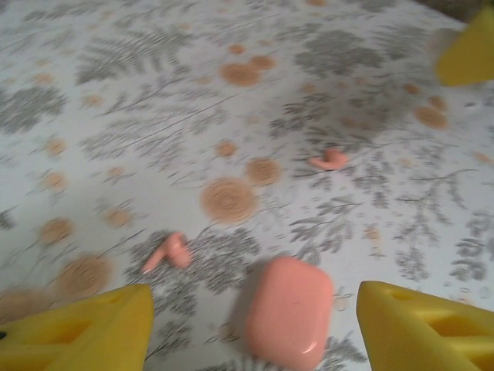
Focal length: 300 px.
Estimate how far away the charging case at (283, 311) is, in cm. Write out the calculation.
True span ≈ 4.7 cm
Opposite edges: (248, 305), (330, 320)
Apparent span = √((330 − 248)² + (320 − 305)²) = 83 px
Depth = focal length × true span ÷ apparent span = 300 × 4.7 ÷ 83 = 17.0 cm
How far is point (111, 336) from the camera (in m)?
0.066
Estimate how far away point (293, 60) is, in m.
0.373
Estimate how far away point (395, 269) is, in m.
0.211
